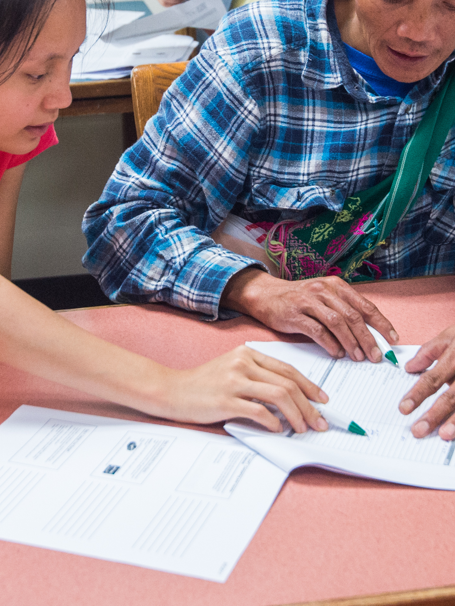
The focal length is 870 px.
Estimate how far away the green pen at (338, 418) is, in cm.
79.5
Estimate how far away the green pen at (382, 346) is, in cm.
92.4
